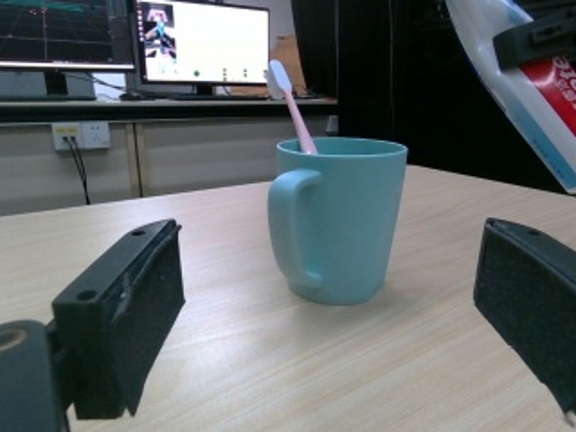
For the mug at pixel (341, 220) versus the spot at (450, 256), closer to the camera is the mug at pixel (341, 220).
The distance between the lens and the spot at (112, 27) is 1557 millimetres.
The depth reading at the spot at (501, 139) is 1297 millimetres.
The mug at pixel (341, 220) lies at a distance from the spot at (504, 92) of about 136 millimetres.
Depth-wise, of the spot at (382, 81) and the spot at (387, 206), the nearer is the spot at (387, 206).
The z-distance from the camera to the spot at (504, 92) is 248 millimetres.
